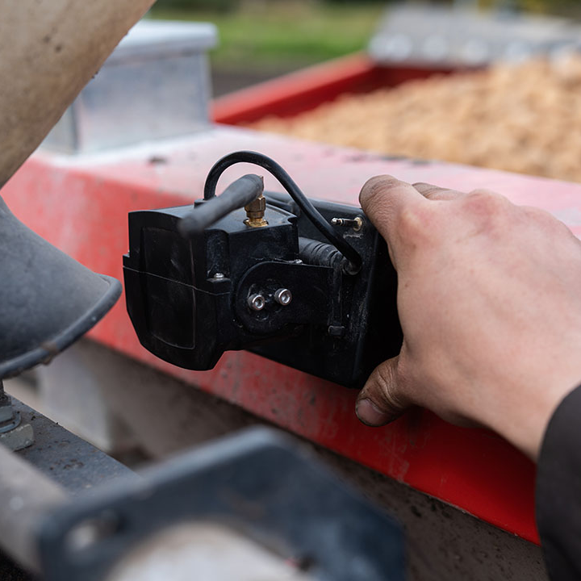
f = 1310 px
the black rubber hose at (x=290, y=190) width estimate (mm): 6
the black device observed depth (mm): 529
